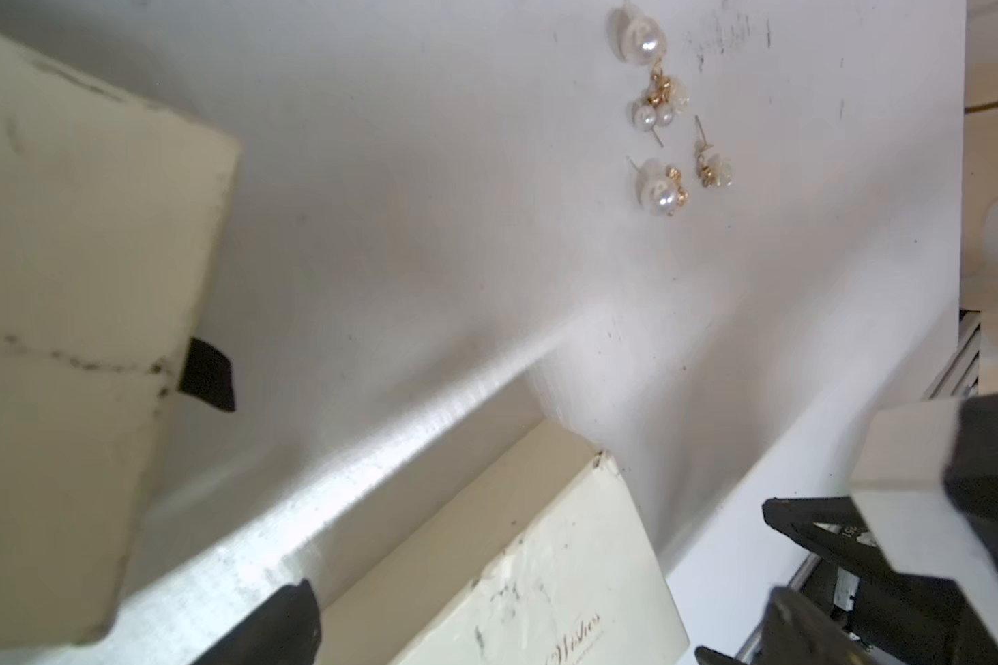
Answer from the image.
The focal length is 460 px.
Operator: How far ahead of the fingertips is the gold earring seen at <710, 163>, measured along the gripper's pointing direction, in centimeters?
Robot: 13.3 centimeters
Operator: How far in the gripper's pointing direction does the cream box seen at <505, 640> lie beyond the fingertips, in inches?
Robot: 0.5 inches
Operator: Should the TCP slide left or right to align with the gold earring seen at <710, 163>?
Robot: Right
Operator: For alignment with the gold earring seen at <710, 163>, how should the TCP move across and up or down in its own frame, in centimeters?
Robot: 7.0 centimeters right, 6.7 centimeters up
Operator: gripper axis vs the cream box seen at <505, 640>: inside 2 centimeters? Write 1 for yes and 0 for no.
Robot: 0
